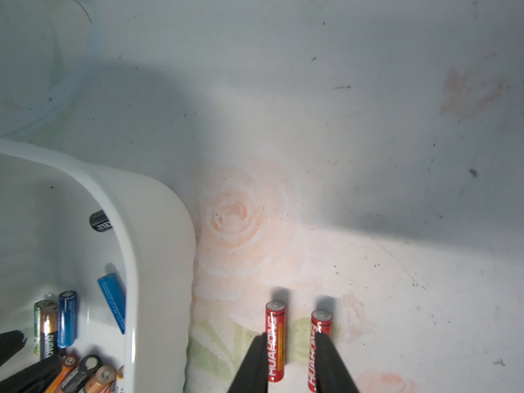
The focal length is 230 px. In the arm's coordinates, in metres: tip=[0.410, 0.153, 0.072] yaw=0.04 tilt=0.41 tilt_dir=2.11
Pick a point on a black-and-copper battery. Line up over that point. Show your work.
Black-and-copper battery: at (48, 311)
Where the gripper would land: (302, 281)
Gap right in the picture: about -0.204 m
Gap up in the picture: about -0.035 m
Picture right, in the arm's axes = (cos(yaw), sin(yaw)) = (cos(0.04), sin(0.04)) = (0.999, 0.040)
Picture up, in the arm's axes = (-sin(yaw), cos(yaw)) = (-0.040, 0.999)
Move = gap right * picture right + gap up * picture up = -0.204 * (0.999, 0.040) + (-0.035) * (-0.040, 0.999) = (-0.202, -0.043) m
Target = tip + move = (0.410, 0.153) + (-0.202, -0.043) = (0.208, 0.110) m
Distance to move = sqrt((-0.202)^2 + (-0.043)^2) = 0.207 m
Lined up before moving (within 0.02 m)? 0.207 >= 0.02, so no
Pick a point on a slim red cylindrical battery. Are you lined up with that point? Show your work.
Slim red cylindrical battery: at (276, 309)
Where the gripper would land: (302, 281)
Gap right in the picture: about -0.015 m
Gap up in the picture: about -0.014 m
Picture right, in the arm's axes = (cos(yaw), sin(yaw)) = (cos(0.04), sin(0.04)) = (0.999, 0.040)
Picture up, in the arm's axes = (-sin(yaw), cos(yaw)) = (-0.040, 0.999)
Move = gap right * picture right + gap up * picture up = -0.015 * (0.999, 0.040) + (-0.014) * (-0.040, 0.999) = (-0.014, -0.015) m
Target = tip + move = (0.410, 0.153) + (-0.014, -0.015) = (0.396, 0.138) m
Distance to move = sqrt((-0.014)^2 + (-0.015)^2) = 0.021 m
Lined up (within 0.02 m)? 0.021 >= 0.02, so no
